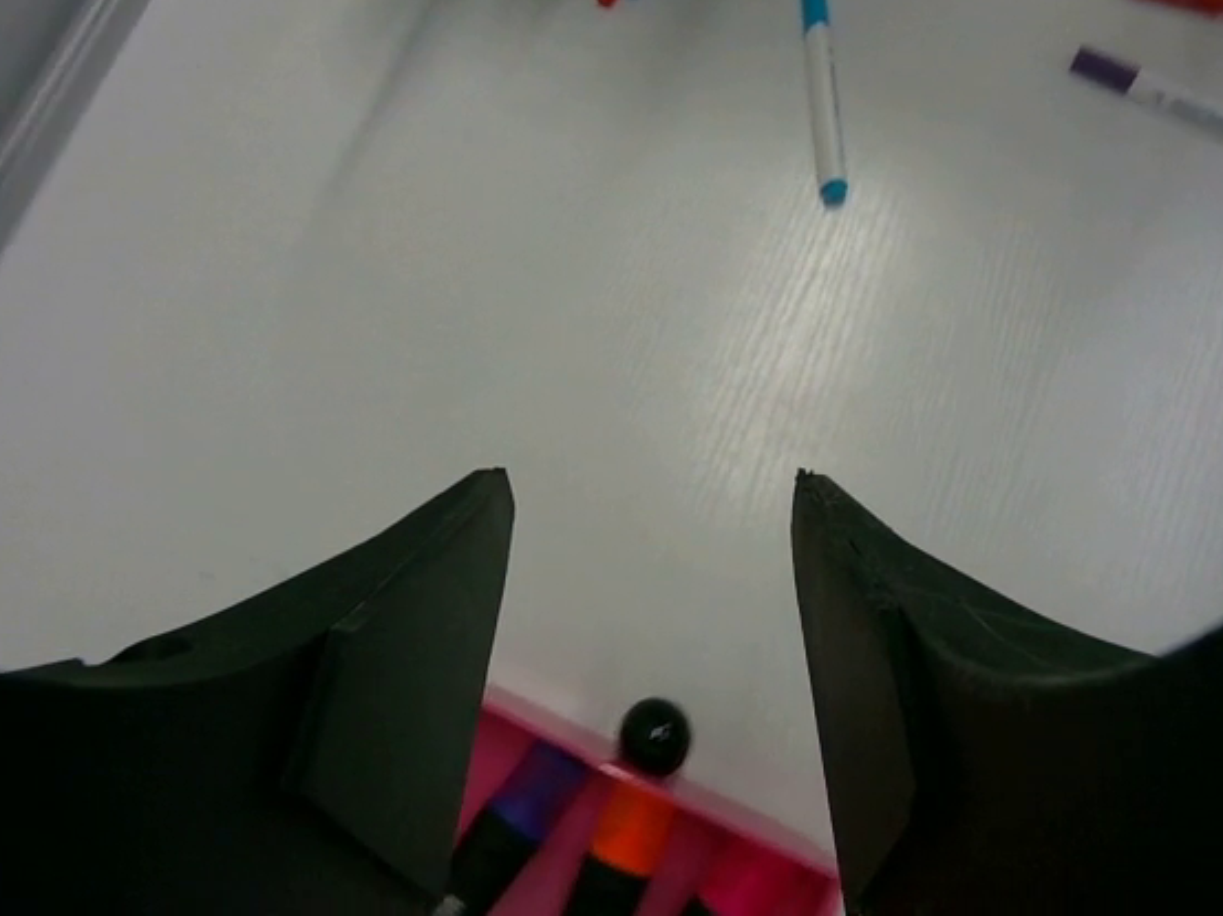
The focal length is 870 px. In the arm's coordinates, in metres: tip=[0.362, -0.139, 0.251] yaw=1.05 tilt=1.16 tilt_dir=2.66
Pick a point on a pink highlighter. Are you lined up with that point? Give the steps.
Pink highlighter: pixel (749, 881)
Where the gripper would land if lowered vertically: (719, 583)
Offset right in the image ≈ 0.011 m
Offset up in the image ≈ -0.115 m
Image right, in the arm's axes = (cos(yaw), sin(yaw)) = (cos(1.05), sin(1.05)) = (0.498, 0.867)
Image up, in the arm's axes = (-sin(yaw), cos(yaw)) = (-0.867, 0.498)
Move = offset right × image right + offset up × image up = 0.011 × (0.498, 0.867) + (-0.115) × (-0.867, 0.498) = (0.105, -0.048) m
Goal = tip + move = (0.362, -0.139) + (0.105, -0.048) = (0.467, -0.187) m
Distance to move = √(0.105² + (-0.048)²) = 0.115 m
Lined up (within 0.02 m)? 0.115 ≥ 0.02, so no
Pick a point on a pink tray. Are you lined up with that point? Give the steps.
Pink tray: pixel (508, 727)
Where the gripper would land if lowered vertically: (719, 583)
Offset right in the image ≈ -0.089 m
Offset up in the image ≈ -0.059 m
Image right, in the arm's axes = (cos(yaw), sin(yaw)) = (cos(1.05), sin(1.05)) = (0.498, 0.867)
Image up, in the arm's axes = (-sin(yaw), cos(yaw)) = (-0.867, 0.498)
Move = offset right × image right + offset up × image up = -0.089 × (0.498, 0.867) + (-0.059) × (-0.867, 0.498) = (0.007, -0.107) m
Goal = tip + move = (0.362, -0.139) + (0.007, -0.107) = (0.369, -0.246) m
Distance to move = √(0.007² + (-0.107)²) = 0.107 m
Lined up (within 0.02 m)? 0.107 ≥ 0.02, so no
